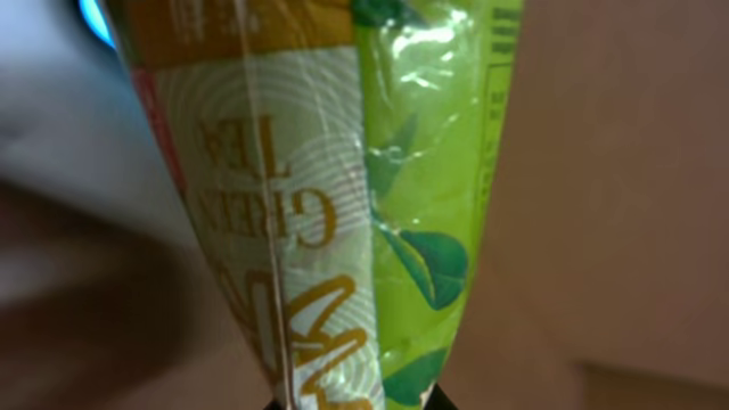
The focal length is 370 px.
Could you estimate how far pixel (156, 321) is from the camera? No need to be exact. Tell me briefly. Roughly 6 inches from the viewpoint.
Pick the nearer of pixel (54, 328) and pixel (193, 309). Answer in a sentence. Pretty sure it's pixel (54, 328).
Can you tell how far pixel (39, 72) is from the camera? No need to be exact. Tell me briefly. Close to 5 inches.
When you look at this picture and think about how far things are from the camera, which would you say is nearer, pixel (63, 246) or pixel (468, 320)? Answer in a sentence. Pixel (63, 246) is in front.
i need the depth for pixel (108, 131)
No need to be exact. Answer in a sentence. Its depth is about 5 inches.
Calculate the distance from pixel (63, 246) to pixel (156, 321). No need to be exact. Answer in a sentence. It comes to 2 inches.
